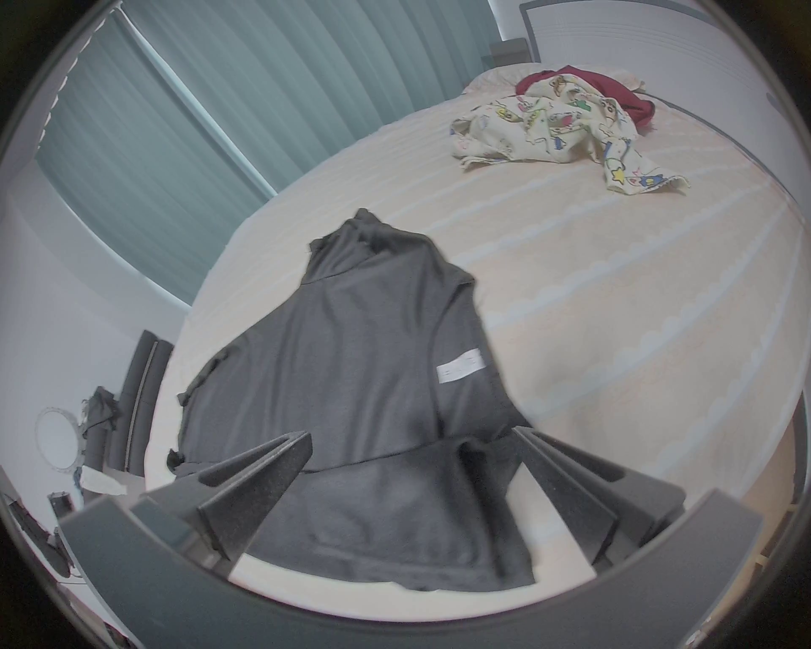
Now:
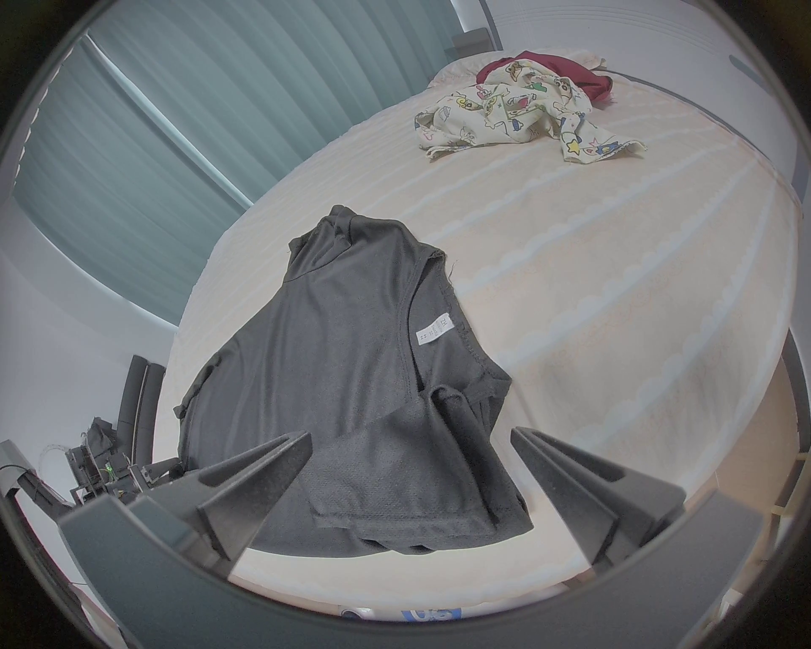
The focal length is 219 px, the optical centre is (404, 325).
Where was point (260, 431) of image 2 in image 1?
[263, 437]
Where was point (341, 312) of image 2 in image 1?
[358, 328]
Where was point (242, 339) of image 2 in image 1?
[252, 338]
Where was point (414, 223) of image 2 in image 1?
[444, 239]
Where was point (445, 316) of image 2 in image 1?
[472, 353]
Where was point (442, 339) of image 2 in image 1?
[467, 379]
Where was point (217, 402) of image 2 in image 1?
[221, 398]
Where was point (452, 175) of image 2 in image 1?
[488, 189]
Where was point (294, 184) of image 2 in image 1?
[319, 179]
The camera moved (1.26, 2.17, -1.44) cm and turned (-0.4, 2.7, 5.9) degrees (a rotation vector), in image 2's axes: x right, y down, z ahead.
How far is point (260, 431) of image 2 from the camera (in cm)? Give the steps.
Same point in image 1: (263, 437)
Lens distortion: too large to triangulate
Estimated depth ~ 21.6 cm
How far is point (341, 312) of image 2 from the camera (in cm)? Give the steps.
Same point in image 1: (358, 328)
Lens distortion: small
With the camera's turn undone = (358, 328) rotated by (0.4, -2.7, -5.9) degrees = (348, 332)
Disparity in y = 332 - 312 = 20 px
Pixels from centre = 332 - 325 = 7 px
Depth = (focal length * move down - pixels from centre * move ahead) / disparity = (219 * 2.17 - 7 * (-1.44)) / 20 = (475.23 - (-10.08)) / 20 = 485.31 / 20 = 24.3 cm
